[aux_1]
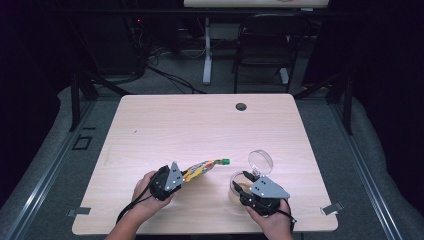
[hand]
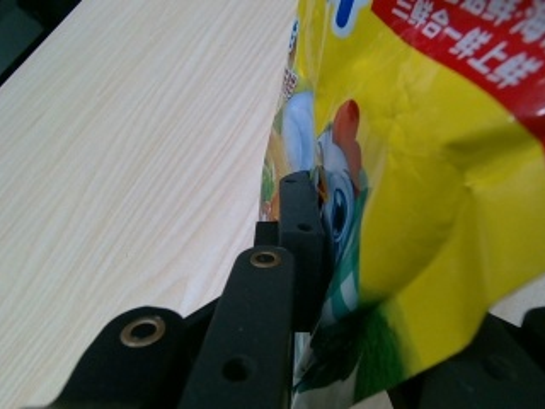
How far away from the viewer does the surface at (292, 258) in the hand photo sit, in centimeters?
Approximately 7.8cm.
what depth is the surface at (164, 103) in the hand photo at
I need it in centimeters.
28.5cm from the camera.
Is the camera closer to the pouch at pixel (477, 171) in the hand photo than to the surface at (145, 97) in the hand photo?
Yes.
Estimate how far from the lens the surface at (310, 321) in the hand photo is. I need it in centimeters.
The depth is 8.4cm.
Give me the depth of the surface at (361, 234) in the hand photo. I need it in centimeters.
6.1cm.
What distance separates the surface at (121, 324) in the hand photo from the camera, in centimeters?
Roughly 6.5cm.
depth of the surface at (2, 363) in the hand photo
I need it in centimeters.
Depth: 22.6cm.
